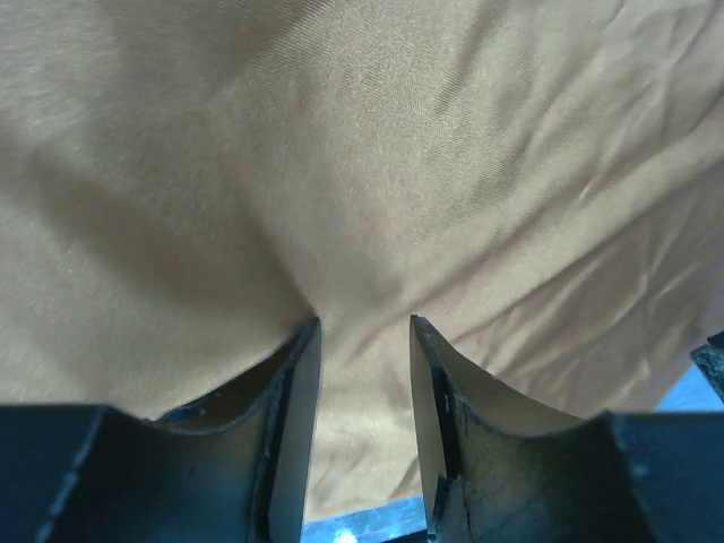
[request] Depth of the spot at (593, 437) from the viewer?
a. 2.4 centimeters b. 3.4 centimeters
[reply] b
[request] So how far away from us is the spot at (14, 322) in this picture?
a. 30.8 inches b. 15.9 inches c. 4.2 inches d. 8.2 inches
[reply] c
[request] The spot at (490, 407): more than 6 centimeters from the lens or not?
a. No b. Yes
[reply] b
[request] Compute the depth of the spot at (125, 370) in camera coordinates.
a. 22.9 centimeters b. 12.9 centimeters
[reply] b
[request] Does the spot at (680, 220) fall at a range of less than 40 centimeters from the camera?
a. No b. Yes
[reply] b
